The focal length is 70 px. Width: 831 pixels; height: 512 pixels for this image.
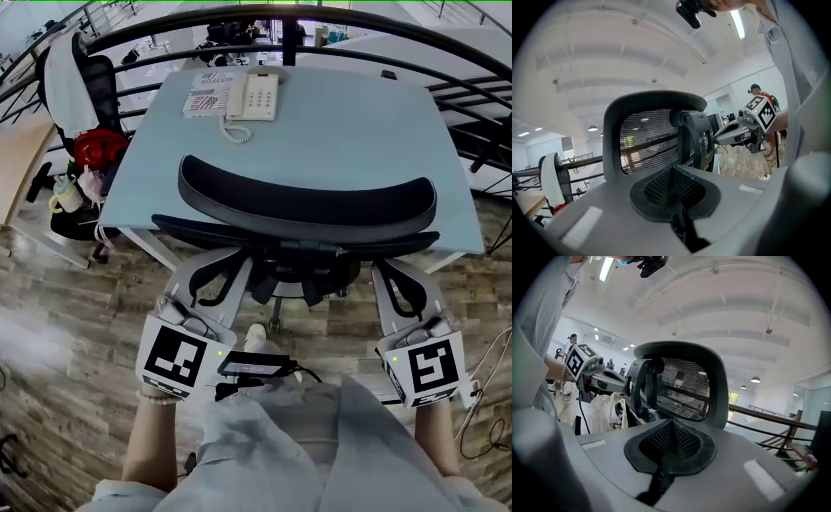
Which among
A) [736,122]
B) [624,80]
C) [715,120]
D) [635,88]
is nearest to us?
[736,122]

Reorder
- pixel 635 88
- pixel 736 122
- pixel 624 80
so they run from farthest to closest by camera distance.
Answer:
pixel 635 88
pixel 624 80
pixel 736 122

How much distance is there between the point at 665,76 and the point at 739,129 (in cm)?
352.4

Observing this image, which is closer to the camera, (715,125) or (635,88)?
(715,125)

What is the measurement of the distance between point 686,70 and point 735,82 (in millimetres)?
2037

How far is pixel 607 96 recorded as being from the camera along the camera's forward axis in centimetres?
268.6

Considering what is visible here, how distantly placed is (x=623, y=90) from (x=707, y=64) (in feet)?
12.483

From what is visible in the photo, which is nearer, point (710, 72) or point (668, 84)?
point (710, 72)

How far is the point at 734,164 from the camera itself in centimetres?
139.2

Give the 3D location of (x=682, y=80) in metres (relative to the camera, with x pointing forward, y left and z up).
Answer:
(3.326, -0.533, 2.318)

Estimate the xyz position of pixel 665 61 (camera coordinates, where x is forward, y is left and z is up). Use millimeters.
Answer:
(2196, 220, 2389)

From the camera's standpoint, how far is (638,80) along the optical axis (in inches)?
103.98

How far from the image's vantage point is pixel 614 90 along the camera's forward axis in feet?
8.555

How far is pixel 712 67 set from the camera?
7.766 feet

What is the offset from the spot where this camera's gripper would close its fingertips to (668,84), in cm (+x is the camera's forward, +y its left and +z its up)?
(328.1, 16.1, 217.0)

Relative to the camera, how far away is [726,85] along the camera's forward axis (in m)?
2.335

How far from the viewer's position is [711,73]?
2.509 m

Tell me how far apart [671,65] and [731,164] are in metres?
3.725

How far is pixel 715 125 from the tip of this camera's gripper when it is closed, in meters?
1.767

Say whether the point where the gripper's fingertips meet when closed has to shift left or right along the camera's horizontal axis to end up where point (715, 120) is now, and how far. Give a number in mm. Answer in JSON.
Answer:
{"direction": "right", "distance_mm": 975}

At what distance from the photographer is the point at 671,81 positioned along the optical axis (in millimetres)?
3215

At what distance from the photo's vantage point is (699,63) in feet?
8.203

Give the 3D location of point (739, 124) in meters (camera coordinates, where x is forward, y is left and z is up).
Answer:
(0.180, -0.203, 0.011)

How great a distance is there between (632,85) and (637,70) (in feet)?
2.361

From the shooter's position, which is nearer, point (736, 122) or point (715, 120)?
point (736, 122)

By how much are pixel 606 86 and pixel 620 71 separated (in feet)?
3.045
